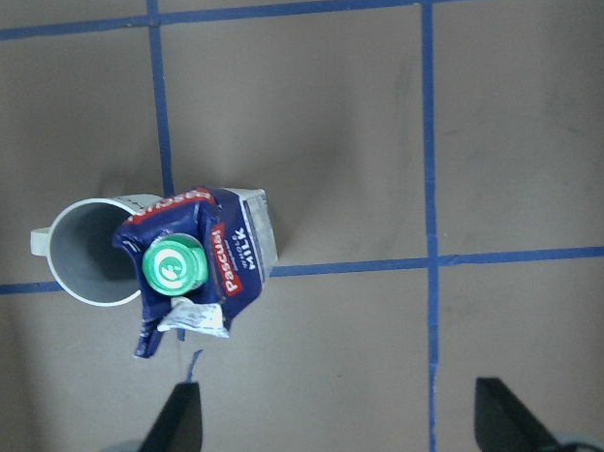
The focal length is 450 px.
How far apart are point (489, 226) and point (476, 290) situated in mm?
63

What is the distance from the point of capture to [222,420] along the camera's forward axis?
45.2 cm

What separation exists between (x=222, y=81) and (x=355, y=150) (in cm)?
13.5

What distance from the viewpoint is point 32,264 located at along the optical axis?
17.09 inches

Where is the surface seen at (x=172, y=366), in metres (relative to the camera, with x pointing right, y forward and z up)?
(-0.129, 0.445, -0.139)

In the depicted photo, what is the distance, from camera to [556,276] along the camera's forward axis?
1.388ft

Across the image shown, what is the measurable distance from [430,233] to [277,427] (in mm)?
246

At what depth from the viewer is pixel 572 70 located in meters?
0.396

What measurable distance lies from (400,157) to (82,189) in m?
0.298

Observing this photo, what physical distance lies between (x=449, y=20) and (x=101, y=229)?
14.19 inches

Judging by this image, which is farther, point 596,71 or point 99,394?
point 99,394

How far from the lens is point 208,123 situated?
1.348ft

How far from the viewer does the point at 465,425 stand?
1.464 feet

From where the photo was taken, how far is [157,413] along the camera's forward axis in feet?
1.486

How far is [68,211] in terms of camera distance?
0.325m

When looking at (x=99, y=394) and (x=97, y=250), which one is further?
(x=99, y=394)

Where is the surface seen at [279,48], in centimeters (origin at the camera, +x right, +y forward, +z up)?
(-2.0, 40.0, 15.9)

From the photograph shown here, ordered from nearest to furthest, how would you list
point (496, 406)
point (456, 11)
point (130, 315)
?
point (496, 406) → point (456, 11) → point (130, 315)

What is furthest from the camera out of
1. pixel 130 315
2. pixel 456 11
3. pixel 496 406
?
pixel 130 315

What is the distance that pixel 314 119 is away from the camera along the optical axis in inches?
16.06

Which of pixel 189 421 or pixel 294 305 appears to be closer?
pixel 189 421

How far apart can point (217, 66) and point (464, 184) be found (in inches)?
9.84

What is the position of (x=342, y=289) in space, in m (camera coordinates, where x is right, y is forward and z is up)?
(0.039, 0.430, -0.061)
